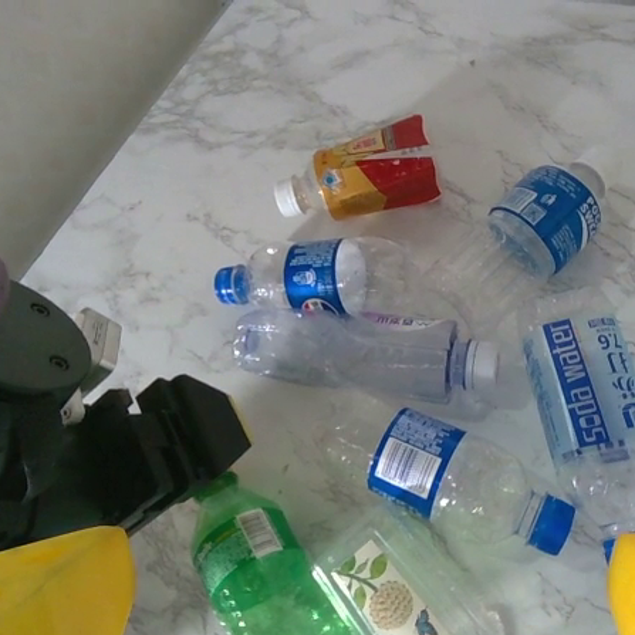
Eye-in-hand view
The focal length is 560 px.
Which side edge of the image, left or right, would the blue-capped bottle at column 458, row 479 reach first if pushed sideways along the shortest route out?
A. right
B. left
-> A
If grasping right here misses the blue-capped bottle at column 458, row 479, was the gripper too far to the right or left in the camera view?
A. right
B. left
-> B
